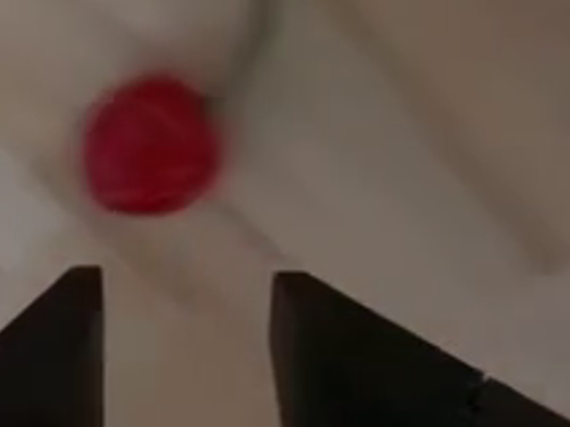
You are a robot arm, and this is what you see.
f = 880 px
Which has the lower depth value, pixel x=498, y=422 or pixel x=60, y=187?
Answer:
pixel x=498, y=422
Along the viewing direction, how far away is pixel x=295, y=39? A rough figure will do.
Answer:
around 0.15 m
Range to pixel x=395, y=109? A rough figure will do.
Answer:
around 0.16 m
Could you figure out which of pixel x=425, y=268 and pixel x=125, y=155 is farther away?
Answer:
pixel x=425, y=268
